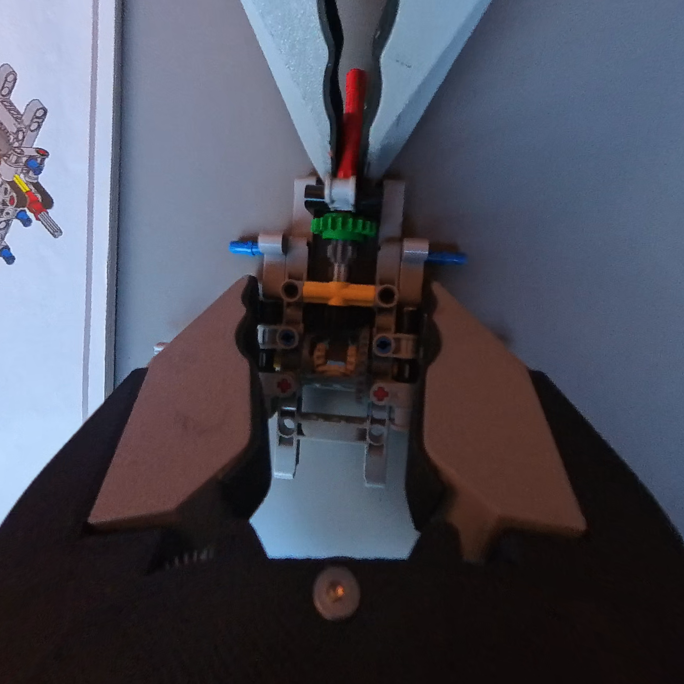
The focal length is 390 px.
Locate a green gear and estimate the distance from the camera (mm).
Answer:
(341,226), 124 mm

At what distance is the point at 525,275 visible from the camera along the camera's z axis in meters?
0.152

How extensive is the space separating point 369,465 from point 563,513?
0.079 m

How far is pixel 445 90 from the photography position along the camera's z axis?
0.145 metres

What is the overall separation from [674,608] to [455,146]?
144 mm

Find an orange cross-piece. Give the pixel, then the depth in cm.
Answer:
(339, 292), 12.9 cm

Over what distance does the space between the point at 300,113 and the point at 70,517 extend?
0.111 m

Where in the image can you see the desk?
(633, 205)

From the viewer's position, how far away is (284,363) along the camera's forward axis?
13.4cm

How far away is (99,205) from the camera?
14.8cm

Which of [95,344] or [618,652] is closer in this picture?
[618,652]

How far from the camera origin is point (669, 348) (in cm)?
15.4

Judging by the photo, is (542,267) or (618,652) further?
(542,267)

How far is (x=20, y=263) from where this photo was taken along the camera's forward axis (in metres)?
0.150

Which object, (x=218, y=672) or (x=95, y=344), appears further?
(x=95, y=344)

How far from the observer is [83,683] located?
4.5 centimetres

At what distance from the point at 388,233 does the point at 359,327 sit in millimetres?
36

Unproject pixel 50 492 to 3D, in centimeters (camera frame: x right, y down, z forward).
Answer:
(-4.9, 2.4, 6.7)

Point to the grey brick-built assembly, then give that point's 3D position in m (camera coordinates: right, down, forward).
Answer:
(339, 357), at (-0.001, 0.004, 0.137)

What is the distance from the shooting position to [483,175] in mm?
148

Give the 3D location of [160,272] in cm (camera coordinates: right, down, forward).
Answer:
(-7.2, -2.9, 15.4)
